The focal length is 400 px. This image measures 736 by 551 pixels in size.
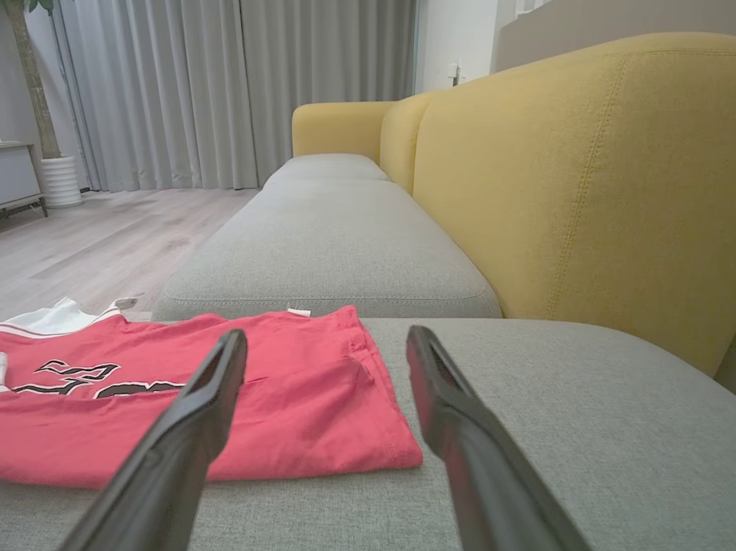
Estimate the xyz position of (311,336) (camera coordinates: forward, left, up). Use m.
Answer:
(0.374, 0.055, -0.059)

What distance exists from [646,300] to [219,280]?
1.951 feet

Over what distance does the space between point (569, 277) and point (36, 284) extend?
179.7 cm

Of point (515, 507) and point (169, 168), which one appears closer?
point (515, 507)

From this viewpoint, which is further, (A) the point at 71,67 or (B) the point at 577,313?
(A) the point at 71,67

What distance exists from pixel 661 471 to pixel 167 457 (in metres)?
0.300

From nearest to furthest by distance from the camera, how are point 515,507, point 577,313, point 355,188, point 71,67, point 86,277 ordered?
point 515,507
point 577,313
point 355,188
point 86,277
point 71,67

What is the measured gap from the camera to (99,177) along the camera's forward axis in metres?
3.404

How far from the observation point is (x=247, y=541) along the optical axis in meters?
0.181

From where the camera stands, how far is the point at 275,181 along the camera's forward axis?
171.6 cm

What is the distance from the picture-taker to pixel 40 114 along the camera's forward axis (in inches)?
103.82

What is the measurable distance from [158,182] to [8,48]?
1362 millimetres

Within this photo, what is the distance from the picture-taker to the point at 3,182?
2.117 m

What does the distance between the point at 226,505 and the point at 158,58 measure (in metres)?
3.878

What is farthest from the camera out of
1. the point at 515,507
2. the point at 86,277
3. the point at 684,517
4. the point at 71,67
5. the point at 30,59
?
the point at 71,67

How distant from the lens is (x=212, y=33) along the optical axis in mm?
3139

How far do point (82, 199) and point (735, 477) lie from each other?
3.869 m

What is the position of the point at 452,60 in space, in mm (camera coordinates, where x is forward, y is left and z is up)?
(2227, -438, 1133)

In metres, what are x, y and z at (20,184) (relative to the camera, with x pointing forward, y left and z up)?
(2.253, 2.181, 0.589)

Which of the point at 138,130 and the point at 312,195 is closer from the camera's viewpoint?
the point at 312,195

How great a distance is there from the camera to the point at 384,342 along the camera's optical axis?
381 mm

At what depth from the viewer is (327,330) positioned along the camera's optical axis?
1.290ft

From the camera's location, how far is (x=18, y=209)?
2.561 m
